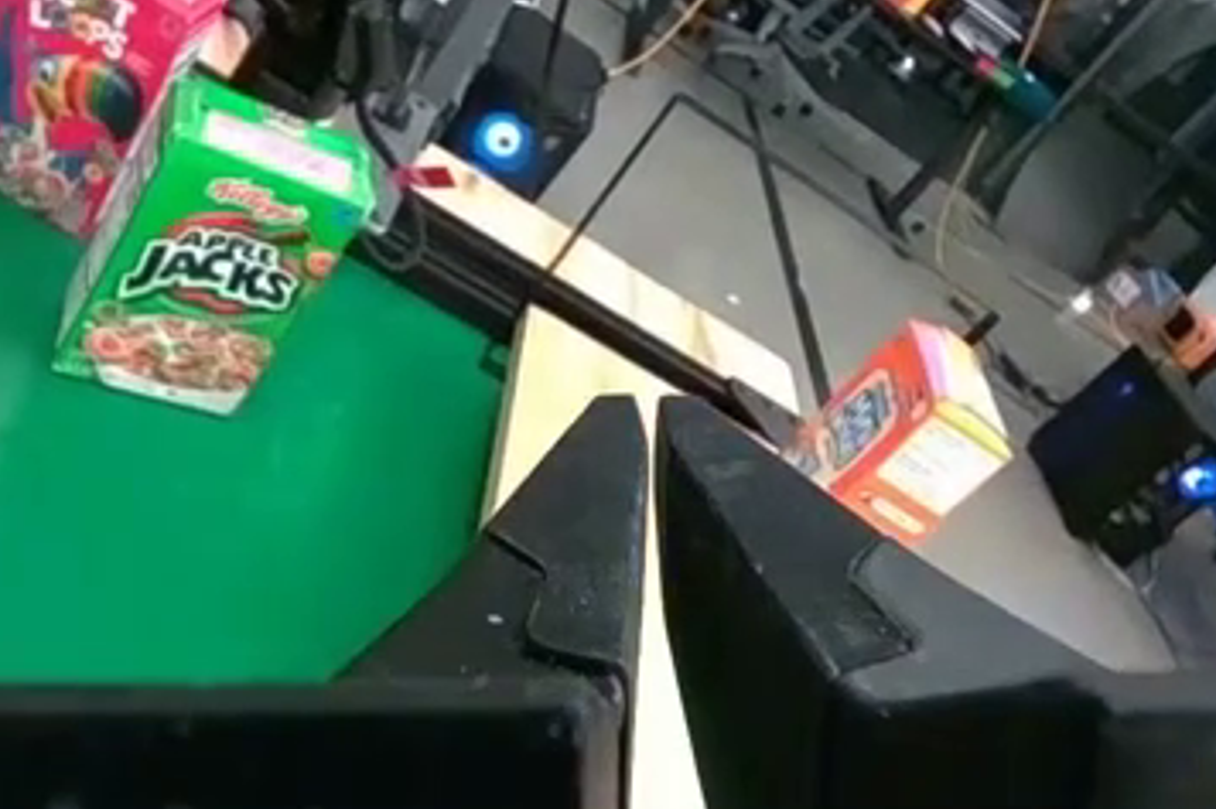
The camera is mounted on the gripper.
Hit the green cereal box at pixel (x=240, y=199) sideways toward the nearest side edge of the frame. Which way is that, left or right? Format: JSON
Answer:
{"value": "left"}
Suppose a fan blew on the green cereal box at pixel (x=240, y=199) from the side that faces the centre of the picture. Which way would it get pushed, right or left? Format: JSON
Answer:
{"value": "left"}
